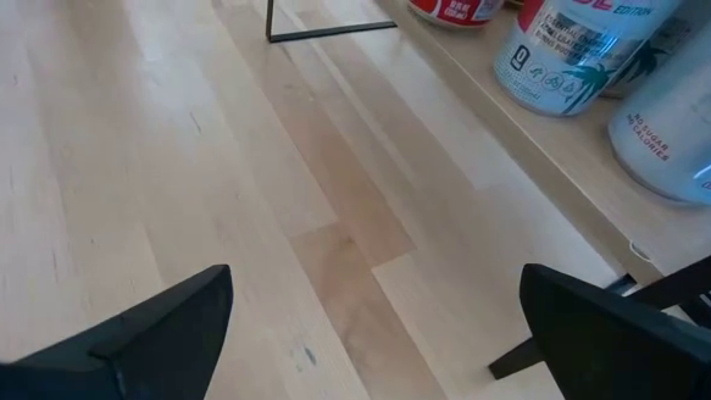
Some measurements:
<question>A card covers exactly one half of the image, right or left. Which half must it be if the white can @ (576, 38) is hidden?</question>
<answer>right</answer>
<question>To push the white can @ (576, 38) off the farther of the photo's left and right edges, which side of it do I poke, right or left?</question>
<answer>right</answer>
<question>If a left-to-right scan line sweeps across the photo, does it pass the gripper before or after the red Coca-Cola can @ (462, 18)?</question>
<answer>before</answer>
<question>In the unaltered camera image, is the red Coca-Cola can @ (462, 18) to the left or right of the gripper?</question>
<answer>right</answer>
